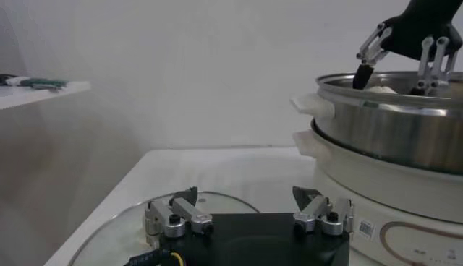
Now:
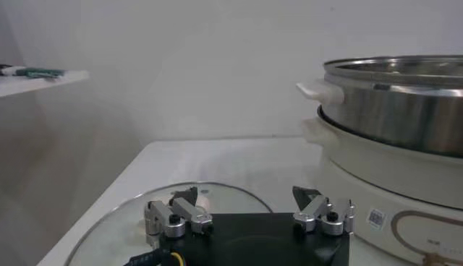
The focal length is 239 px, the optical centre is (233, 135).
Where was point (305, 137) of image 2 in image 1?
[299, 149]
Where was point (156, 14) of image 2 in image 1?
[157, 27]
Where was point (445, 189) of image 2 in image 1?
[430, 201]
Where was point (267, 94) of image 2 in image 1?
[264, 104]
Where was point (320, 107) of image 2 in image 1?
[314, 120]
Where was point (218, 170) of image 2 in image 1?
[215, 180]
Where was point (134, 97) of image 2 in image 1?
[135, 107]
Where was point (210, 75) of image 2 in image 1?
[209, 86]
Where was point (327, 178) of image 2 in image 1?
[320, 189]
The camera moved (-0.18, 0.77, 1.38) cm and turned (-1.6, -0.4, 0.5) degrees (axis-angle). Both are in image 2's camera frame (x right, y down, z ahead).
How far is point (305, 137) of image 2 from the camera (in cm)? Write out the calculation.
Match in image 1: (299, 149)
Lens distortion: small
With the camera's turn undone = (299, 149) rotated by (1.6, 0.4, -0.5) degrees = (301, 142)
Shift in y = 142 - 137 = 5 px, too small to triangulate
Depth ≈ 33.3 cm
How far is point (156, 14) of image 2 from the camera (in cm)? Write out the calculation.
Match in image 1: (157, 27)
Lens distortion: small
With the camera's turn undone = (157, 27) rotated by (1.6, 0.4, -0.5) degrees = (157, 20)
Shift in y = 20 - 14 = 6 px, too small to triangulate
Depth ≈ 57.4 cm
